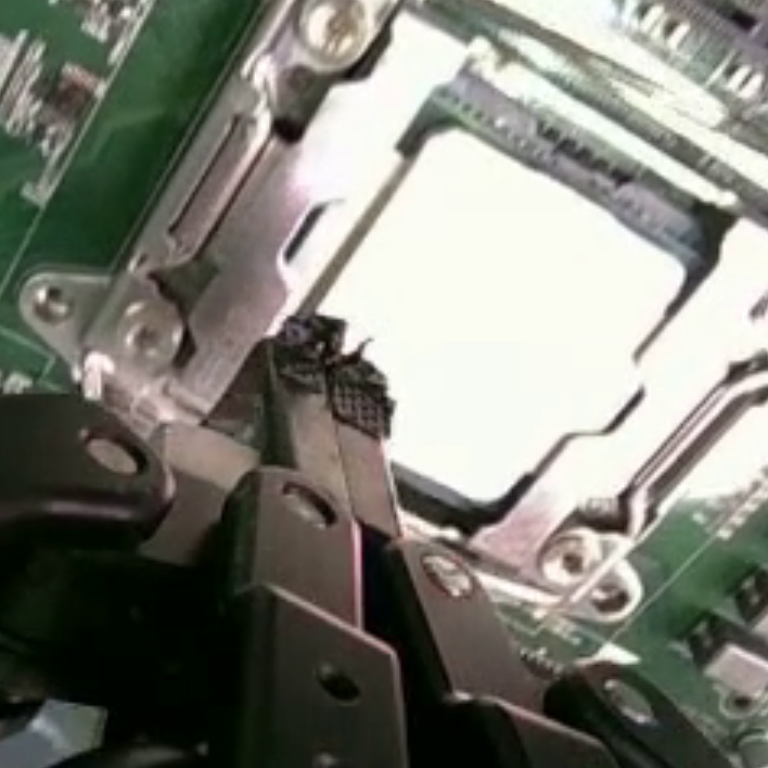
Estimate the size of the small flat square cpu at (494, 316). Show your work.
Real span ≈ 4.1 cm
Edges: (400, 454), (578, 193)
Apparent span = √((578 - 400)² + (454 - 193)²) = 316 px
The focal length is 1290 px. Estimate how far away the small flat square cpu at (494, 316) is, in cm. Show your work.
Distance from the camera = focal length · real span / apparent span = 1290 · 4.1 / 316 = 16.7 cm
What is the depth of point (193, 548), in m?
0.115
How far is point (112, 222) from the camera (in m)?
0.168
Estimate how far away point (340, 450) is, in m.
0.141
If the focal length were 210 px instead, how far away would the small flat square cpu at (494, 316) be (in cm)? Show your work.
Distance from the camera = focal length · real span / apparent span = 210 · 4.1 / 316 = 2.7 cm
